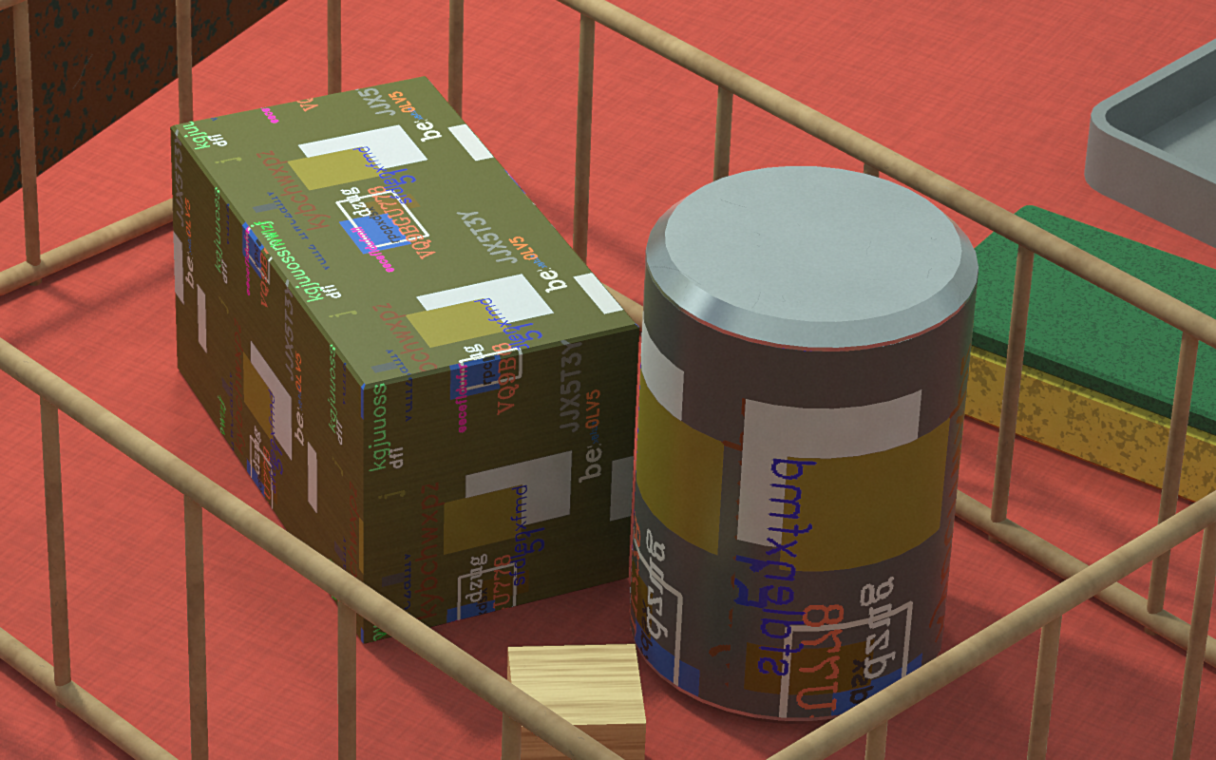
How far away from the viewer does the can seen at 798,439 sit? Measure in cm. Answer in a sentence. It's 90.2 centimetres away.
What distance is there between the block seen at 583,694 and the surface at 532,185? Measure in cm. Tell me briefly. Around 26.8 centimetres.
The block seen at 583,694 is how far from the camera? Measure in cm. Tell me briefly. Close to 91.1 centimetres.
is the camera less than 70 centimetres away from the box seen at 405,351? no
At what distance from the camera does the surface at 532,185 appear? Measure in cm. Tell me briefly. 114.8 centimetres or so.
